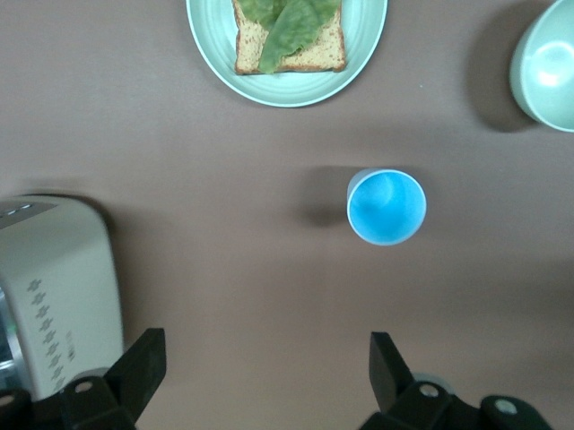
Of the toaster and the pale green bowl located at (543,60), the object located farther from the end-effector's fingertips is the pale green bowl.
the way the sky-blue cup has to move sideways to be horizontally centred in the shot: left.
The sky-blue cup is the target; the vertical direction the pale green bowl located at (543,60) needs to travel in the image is down.
